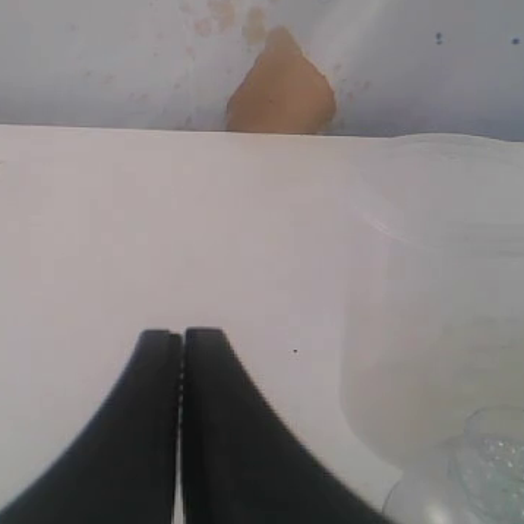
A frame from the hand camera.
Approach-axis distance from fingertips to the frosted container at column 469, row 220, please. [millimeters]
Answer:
Close to 173 millimeters.
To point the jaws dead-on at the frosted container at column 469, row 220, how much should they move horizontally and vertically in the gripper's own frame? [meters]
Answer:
Move 0.122 meters to the right and 0.050 meters down.
